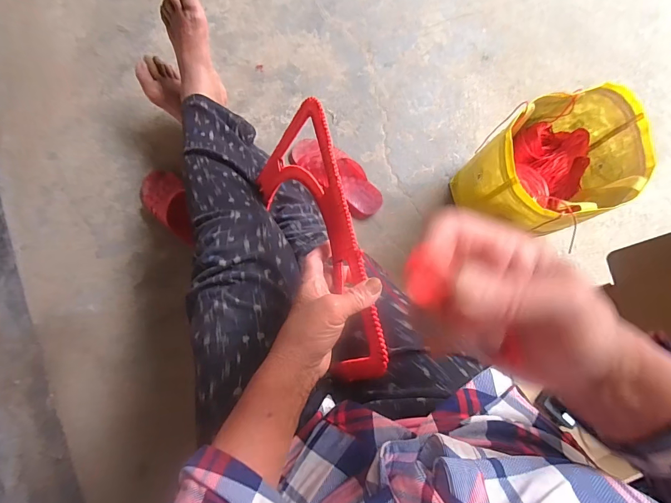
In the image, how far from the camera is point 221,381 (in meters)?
0.380

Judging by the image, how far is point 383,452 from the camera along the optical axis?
282 millimetres

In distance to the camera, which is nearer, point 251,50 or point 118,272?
point 118,272

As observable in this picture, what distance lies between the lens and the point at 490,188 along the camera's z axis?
0.637 metres

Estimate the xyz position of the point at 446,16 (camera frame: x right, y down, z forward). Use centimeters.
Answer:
(28.2, -59.7, 90.3)

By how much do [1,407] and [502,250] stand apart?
97.4 cm

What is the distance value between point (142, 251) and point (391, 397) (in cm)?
64.4

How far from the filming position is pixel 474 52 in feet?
2.973

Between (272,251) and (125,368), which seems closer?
(272,251)

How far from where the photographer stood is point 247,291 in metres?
0.442

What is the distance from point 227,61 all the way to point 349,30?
0.314 meters

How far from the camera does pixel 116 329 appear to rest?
0.725m

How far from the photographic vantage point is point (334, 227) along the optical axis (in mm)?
400

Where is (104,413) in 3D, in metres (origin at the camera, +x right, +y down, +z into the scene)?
(-0.453, 0.317, 0.697)

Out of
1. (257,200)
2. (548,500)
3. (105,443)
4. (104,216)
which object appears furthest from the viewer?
(104,216)

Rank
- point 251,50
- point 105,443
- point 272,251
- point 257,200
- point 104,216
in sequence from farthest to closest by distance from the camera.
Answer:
point 251,50
point 104,216
point 105,443
point 257,200
point 272,251

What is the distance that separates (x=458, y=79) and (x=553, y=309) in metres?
0.884

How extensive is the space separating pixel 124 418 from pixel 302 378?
1.927 ft

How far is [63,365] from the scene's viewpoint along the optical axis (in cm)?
69.1

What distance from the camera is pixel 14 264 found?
2.468ft

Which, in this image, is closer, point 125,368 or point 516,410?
point 516,410

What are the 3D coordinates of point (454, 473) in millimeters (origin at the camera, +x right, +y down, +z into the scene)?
(82, 153, 245)

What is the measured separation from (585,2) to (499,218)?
2.357 feet
